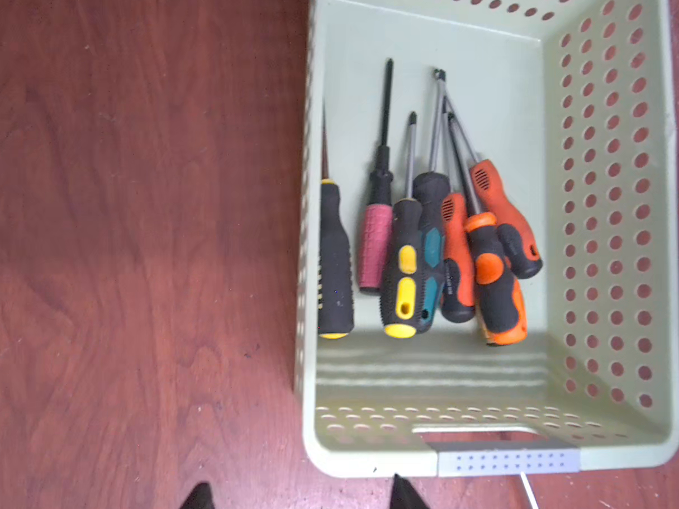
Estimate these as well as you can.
The pale green perforated bin located at column 546, row 33 is placed, relative to the black-and-yellow screwdriver located at column 400, row 282, to the right in this shot.
the on-screen vertical direction for getting the black-and-yellow screwdriver located at column 400, row 282 to the pale green perforated bin located at column 546, row 33 is up
